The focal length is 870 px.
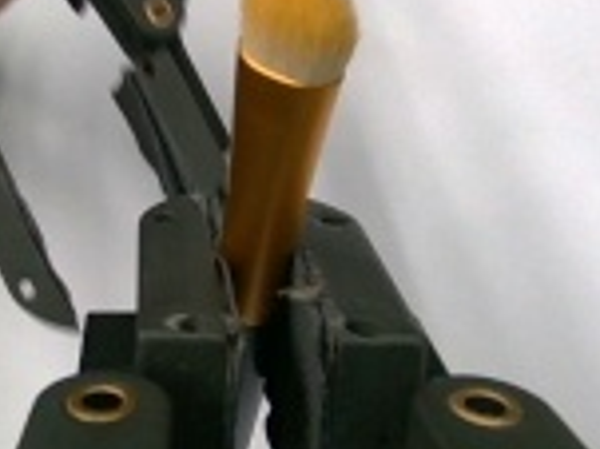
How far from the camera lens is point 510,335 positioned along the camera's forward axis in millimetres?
244

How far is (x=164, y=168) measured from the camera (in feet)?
0.57

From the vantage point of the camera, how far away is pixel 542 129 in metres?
0.28

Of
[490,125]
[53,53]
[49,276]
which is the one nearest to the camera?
[49,276]

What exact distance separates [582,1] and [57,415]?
0.29 meters

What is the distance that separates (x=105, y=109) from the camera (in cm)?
31.6

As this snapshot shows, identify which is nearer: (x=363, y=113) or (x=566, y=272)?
(x=566, y=272)

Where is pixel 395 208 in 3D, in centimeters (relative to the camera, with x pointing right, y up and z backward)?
(2.8, 0.5, -27.4)

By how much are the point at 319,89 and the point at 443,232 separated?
200mm

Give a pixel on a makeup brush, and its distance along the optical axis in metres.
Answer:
(296,21), 0.067 metres

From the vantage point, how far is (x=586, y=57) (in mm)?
300

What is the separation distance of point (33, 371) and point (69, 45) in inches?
5.75

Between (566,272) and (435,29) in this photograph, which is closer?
(566,272)

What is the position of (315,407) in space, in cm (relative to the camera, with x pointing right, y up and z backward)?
(0.1, -1.6, -7.9)

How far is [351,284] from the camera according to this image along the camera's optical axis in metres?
0.09

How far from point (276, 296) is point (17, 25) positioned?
298 mm

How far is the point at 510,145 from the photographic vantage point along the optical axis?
0.28 m

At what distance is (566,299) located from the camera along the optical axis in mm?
249
